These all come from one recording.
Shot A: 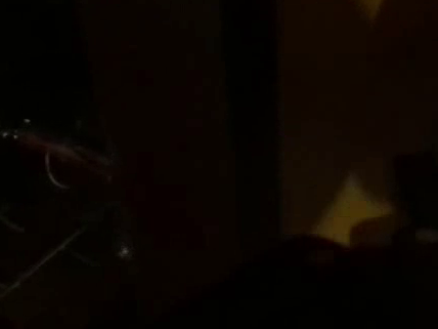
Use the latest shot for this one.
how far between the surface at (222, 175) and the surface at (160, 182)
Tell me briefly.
roughly 0.021m
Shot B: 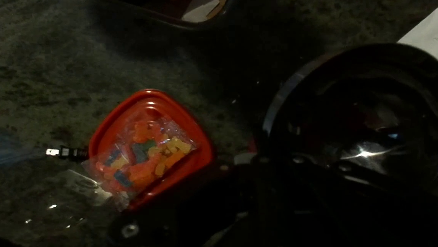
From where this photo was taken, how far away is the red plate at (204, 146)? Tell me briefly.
0.377m or so.
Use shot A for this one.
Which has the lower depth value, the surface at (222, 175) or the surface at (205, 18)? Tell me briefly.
It's the surface at (205, 18).
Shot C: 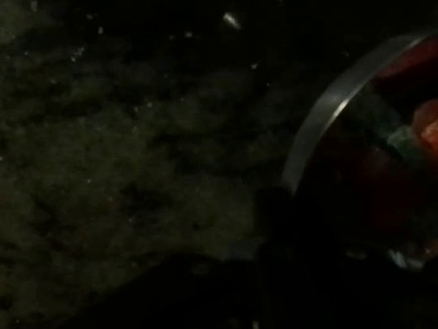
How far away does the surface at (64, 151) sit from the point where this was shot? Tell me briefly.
Roughly 0.287m.
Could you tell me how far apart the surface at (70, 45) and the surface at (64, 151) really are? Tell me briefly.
roughly 0.052m
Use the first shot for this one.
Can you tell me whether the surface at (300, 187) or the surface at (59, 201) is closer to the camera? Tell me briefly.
The surface at (300, 187) sits closer.
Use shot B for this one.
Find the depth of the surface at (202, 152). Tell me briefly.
Maybe 0.379m.
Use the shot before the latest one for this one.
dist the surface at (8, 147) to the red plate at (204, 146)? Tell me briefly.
It's about 0.305m.
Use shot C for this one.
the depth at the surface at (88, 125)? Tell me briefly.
Roughly 0.284m.
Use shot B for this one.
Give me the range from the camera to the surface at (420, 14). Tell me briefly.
Looks like 0.341m.
